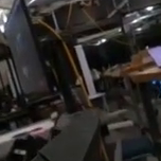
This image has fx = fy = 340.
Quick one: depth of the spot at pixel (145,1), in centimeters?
Approximately 553.1 cm.
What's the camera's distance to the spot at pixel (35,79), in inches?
Approximately 51.0 in.
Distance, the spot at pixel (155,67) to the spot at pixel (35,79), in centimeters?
Approximately 154.4 cm.
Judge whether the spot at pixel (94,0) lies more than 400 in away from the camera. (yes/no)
No.
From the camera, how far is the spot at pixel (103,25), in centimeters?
Approximately 560.8 cm.
